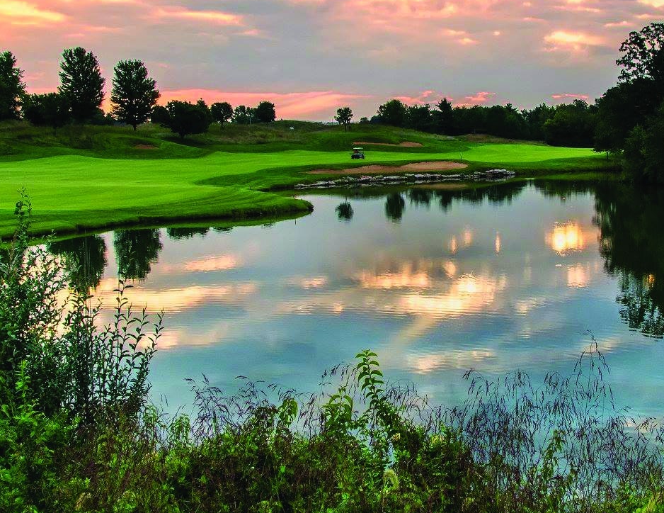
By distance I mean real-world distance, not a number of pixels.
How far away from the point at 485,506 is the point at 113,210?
34814 millimetres

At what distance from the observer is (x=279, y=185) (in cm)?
6331

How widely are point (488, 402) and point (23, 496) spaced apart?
24.8 ft

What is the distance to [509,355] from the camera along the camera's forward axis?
16.6m

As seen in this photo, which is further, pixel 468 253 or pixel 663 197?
pixel 663 197

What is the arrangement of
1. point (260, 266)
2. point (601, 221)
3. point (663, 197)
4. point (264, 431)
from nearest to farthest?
point (264, 431) < point (260, 266) < point (601, 221) < point (663, 197)

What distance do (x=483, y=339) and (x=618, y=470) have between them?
7509 millimetres

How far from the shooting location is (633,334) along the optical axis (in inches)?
723

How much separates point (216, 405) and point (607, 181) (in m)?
64.6

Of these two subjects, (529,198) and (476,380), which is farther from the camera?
(529,198)

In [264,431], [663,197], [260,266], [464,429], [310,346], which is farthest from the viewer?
[663,197]

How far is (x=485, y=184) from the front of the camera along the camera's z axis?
2744 inches

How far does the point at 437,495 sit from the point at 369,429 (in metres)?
3.83

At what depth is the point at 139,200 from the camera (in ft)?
146

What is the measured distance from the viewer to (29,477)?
29.3ft

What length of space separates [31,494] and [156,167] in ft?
224

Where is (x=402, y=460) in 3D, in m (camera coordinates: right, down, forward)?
(0.78, 2.22, 9.04)

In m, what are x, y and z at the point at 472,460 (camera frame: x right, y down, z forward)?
(1.57, 2.27, 9.21)

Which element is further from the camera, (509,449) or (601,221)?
(601,221)

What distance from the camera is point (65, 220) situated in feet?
118

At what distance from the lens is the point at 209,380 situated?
15107mm

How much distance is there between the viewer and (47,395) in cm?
1150

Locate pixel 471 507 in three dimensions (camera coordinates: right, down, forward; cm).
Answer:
(139, 248, 820)
